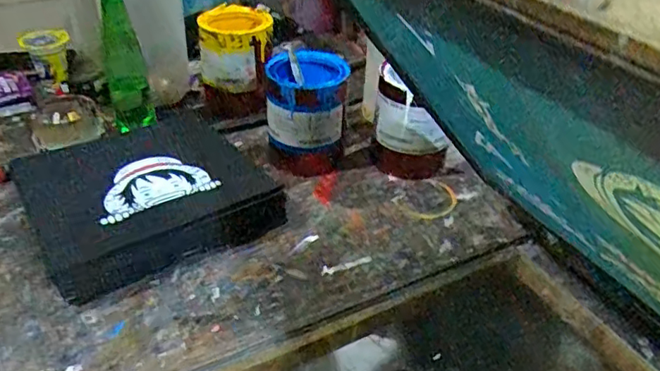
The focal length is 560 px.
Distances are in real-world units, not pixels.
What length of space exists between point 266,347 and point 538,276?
1.058ft

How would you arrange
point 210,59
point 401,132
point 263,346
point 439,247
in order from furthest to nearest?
point 210,59 → point 401,132 → point 439,247 → point 263,346

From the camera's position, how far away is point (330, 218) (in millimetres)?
711

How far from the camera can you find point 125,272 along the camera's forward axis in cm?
61.4

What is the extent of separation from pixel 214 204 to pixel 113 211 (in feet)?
0.371

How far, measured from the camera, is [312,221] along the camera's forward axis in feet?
2.310

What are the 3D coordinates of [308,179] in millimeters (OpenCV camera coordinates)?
(-31, -9, 800)

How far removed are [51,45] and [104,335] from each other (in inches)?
23.07

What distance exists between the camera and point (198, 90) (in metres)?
0.945

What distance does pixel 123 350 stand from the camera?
54.0 centimetres

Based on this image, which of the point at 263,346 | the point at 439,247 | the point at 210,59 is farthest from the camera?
the point at 210,59

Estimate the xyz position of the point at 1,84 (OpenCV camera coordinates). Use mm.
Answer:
(-531, -164, 913)

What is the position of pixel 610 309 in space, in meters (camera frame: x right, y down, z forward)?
(0.307, 0.136, 0.617)

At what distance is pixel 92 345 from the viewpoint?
54.4 centimetres

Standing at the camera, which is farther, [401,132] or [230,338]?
[401,132]

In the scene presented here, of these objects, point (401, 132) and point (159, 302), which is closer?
point (159, 302)

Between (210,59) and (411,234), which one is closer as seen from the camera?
(411,234)

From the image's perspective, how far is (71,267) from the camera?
61.3cm

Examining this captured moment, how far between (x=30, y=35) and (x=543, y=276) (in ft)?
2.890

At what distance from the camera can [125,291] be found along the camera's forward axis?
599 millimetres

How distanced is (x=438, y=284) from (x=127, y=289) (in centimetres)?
34.0

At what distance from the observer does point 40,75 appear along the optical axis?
0.940 m

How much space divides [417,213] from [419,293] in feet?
0.430
